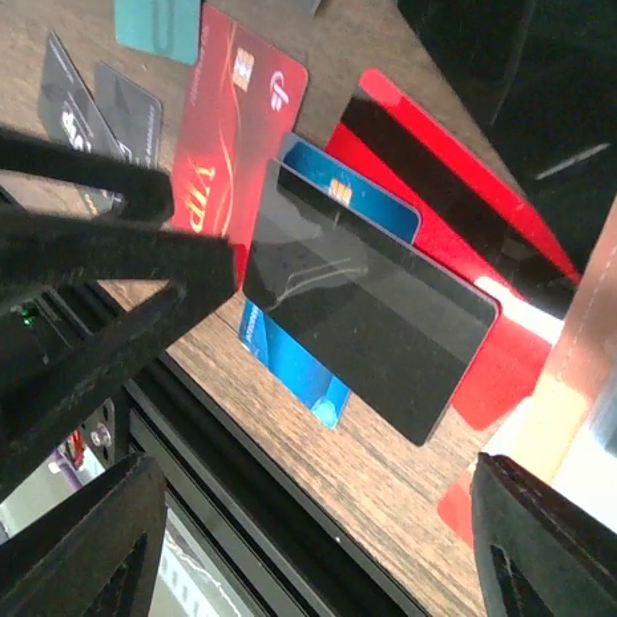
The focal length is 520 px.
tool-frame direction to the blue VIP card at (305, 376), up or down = down
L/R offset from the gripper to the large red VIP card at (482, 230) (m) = 0.04 right
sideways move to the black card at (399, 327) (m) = 0.02 right
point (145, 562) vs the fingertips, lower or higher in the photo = lower
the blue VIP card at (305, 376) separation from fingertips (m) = 0.09
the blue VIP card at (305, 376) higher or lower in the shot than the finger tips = higher
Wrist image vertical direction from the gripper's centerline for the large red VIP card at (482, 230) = up
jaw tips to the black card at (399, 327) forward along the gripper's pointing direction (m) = 0.06
